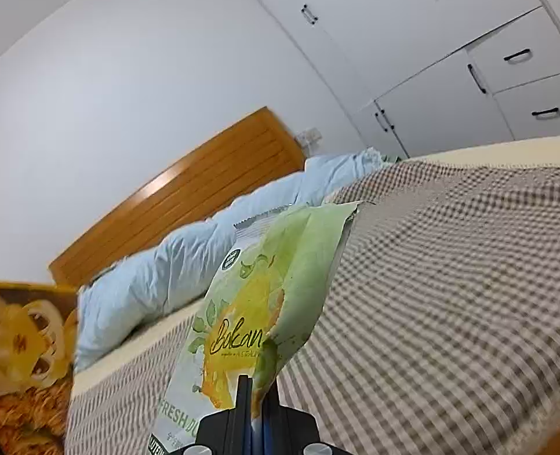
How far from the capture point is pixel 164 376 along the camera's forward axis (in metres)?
0.617

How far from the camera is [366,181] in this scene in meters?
0.941

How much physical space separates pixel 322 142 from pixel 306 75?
1.653 ft

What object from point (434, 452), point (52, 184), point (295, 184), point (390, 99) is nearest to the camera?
point (434, 452)

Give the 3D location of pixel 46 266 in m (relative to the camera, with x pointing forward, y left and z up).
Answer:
(2.069, 1.596, -0.204)

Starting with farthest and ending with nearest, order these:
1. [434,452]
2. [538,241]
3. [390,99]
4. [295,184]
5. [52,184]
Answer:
[52,184], [390,99], [295,184], [538,241], [434,452]

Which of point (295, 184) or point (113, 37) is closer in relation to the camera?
point (295, 184)

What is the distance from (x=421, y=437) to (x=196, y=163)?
2126mm

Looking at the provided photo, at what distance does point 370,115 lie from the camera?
82.32 inches

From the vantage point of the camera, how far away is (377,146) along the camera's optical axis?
225.0 cm

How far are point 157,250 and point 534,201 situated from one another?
1149mm

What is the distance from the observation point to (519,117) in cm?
105.1

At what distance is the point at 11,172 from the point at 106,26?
1263mm

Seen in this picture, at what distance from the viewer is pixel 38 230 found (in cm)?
205.9

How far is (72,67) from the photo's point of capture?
2.080m

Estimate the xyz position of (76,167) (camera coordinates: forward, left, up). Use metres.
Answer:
(2.105, 1.340, 0.458)

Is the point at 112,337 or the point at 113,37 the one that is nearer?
the point at 112,337

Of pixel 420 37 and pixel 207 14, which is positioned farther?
pixel 207 14

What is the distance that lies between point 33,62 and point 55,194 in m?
1.118

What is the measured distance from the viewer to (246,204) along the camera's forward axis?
1.182 m

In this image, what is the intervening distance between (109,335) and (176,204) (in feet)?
3.386

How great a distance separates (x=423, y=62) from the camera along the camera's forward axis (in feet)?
4.466

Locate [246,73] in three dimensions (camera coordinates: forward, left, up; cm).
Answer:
(226.3, 21.1, 105.2)
